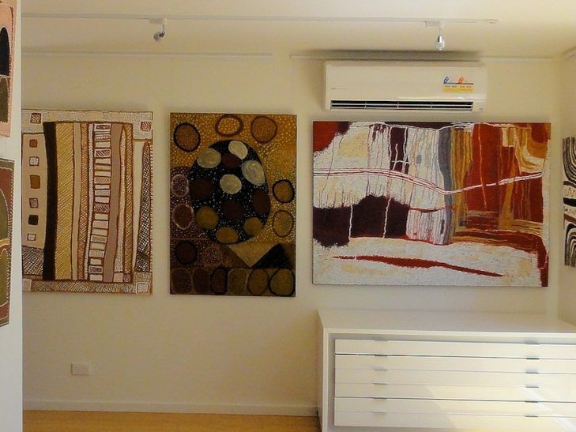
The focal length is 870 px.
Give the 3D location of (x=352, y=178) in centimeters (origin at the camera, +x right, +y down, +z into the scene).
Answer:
(39, -23, 549)

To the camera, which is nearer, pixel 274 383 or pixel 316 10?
pixel 316 10

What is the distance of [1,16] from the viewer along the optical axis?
9.57ft

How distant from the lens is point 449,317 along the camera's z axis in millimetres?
5268

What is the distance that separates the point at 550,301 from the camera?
18.2ft

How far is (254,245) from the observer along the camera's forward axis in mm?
5472

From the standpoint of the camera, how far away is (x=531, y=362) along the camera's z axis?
4814 mm

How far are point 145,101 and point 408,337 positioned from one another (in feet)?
7.18

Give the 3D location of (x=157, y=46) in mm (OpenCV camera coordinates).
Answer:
(-785, -1014, 5239)

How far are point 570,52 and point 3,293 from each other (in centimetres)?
376

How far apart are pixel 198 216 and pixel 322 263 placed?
831 millimetres

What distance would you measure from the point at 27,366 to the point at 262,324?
1548mm

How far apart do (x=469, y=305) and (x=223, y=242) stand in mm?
1591

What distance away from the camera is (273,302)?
5503 mm

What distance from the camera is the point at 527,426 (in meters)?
4.81

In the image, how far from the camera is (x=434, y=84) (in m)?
5.29

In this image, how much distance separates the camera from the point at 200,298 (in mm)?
5492

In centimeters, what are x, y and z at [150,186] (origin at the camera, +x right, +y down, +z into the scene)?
(-87, -18, 544)

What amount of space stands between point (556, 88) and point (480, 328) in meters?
1.68

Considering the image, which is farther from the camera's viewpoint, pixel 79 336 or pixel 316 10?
pixel 79 336

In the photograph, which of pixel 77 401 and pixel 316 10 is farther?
pixel 77 401
